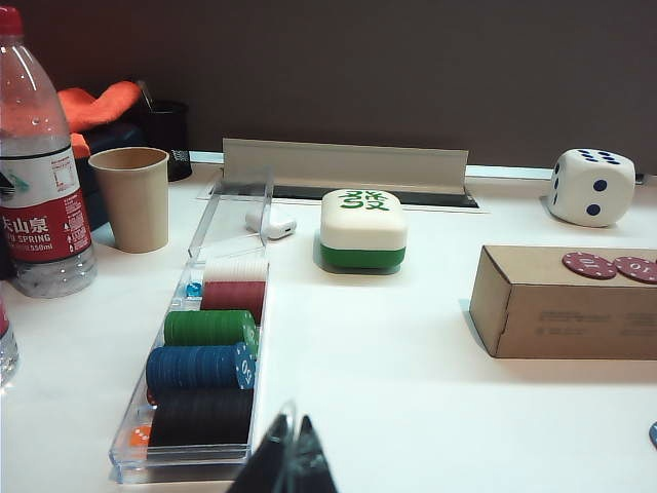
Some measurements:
Question: the depth at the white-and-green case @ (362,228), in inches? Format: JSON
Answer: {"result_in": 17.7}

Question: Let me know the depth of the paper cup @ (130,195). Answer in inches. Format: JSON
Answer: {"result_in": 18.0}

Question: Along the viewing direction, how far away is the box @ (575,308), in inches? Format: JSON
Answer: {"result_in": 13.8}

Question: If I'm looking through this camera, how far away is the spot at pixel (584,65), in inches? Format: JSON
Answer: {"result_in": 26.5}

Question: Camera distance of the spot at pixel (466,268), in inches? Format: JSON
Answer: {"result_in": 19.4}

Question: How far off is the spot at pixel (163,195) from whoever took this picture, in inches? Format: JSON
Answer: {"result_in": 19.1}

